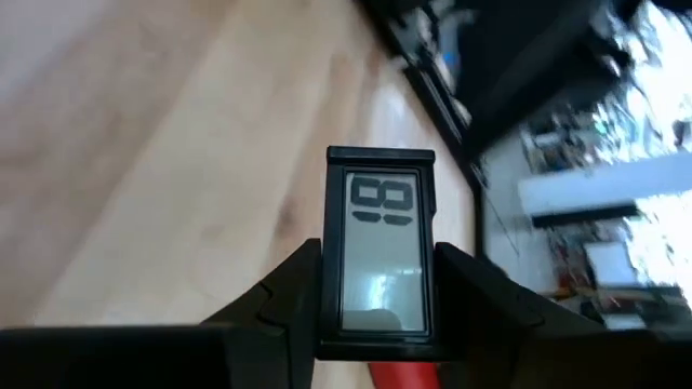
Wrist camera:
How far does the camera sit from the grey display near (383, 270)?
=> 9.5 cm.
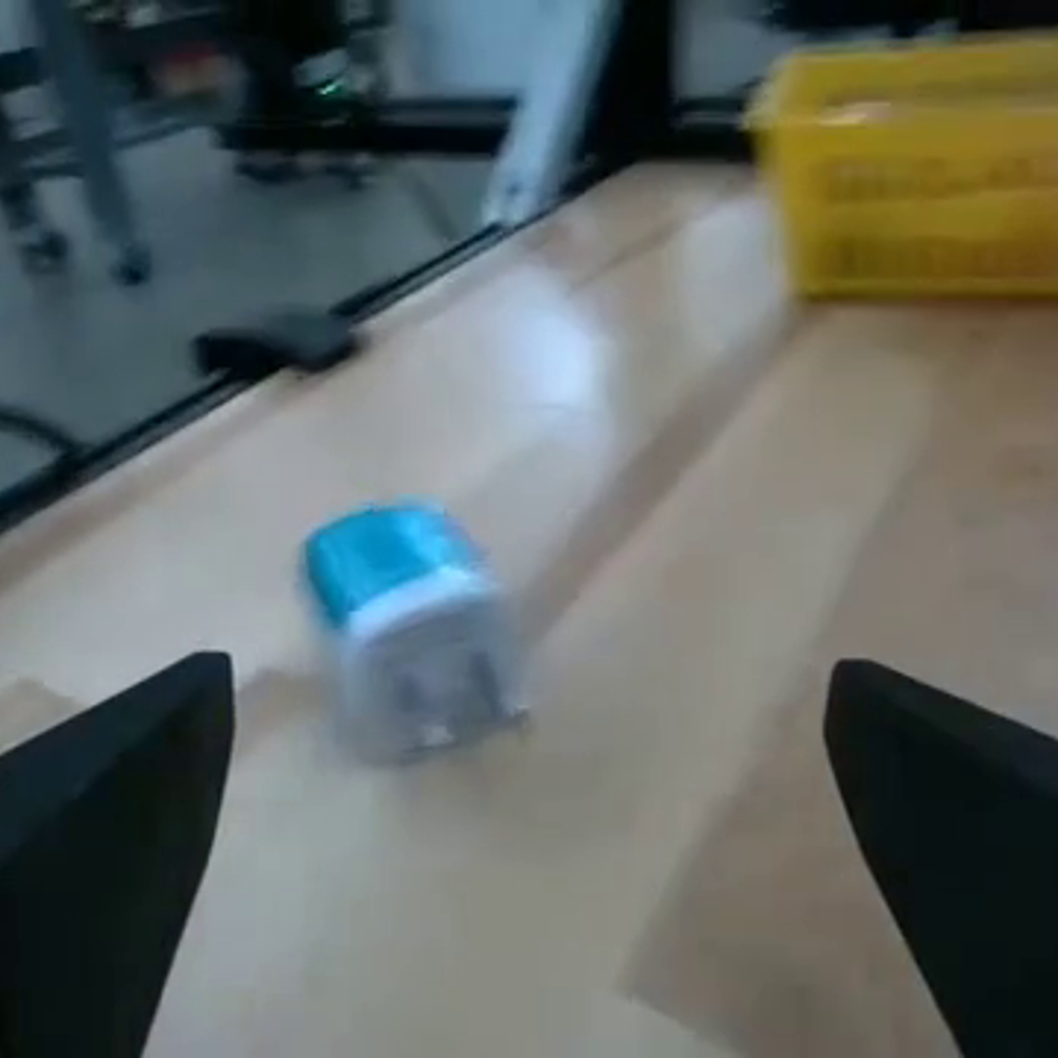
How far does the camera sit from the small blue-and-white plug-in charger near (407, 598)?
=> 14.8 cm.
